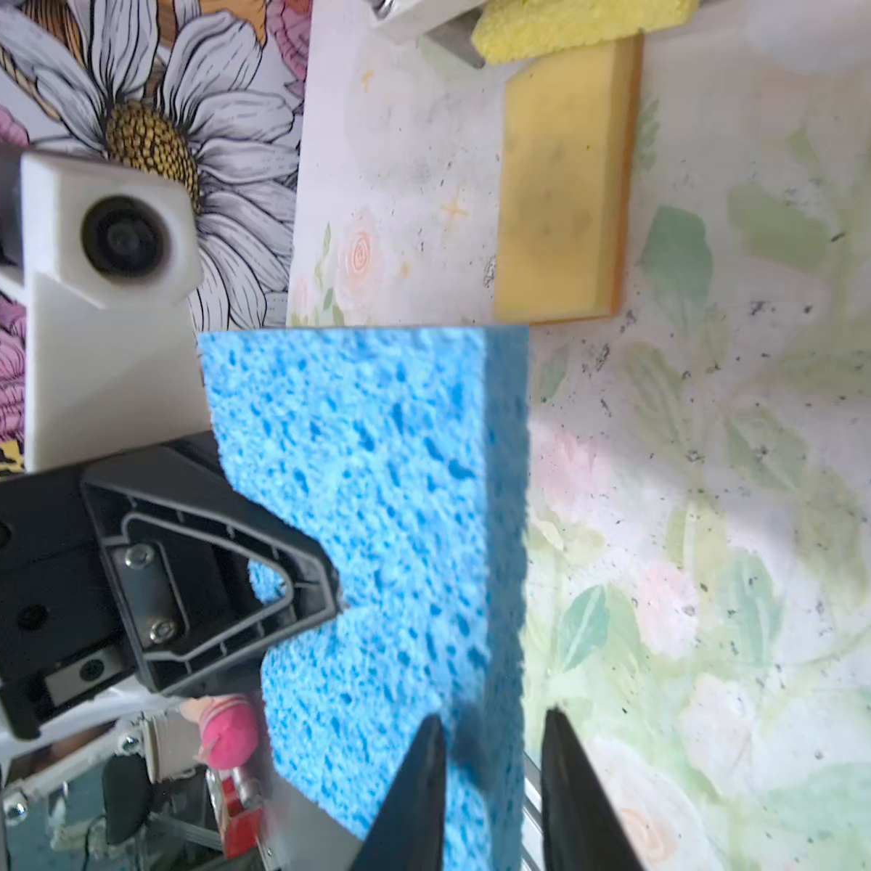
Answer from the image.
Prompt: Which would a tape measure from the camera show a smaller reading for, the blue sponge at (x=372, y=440) or the rough yellow sponge at (x=571, y=101)?
Response: the blue sponge

Prompt: Suppose the rough yellow sponge at (x=571, y=101) gets carried past the blue sponge at (x=372, y=440) to its far side. Would it go right or left across the image?
Response: left

Prompt: If a cursor moved straight across the picture from left to right, would it pass the blue sponge at (x=372, y=440) before the rough yellow sponge at (x=571, y=101)?
Response: yes

Prompt: If depth keying removed only the more distant of the rough yellow sponge at (x=571, y=101) and the blue sponge at (x=372, y=440), would the blue sponge at (x=372, y=440) stay in the picture?
Response: yes

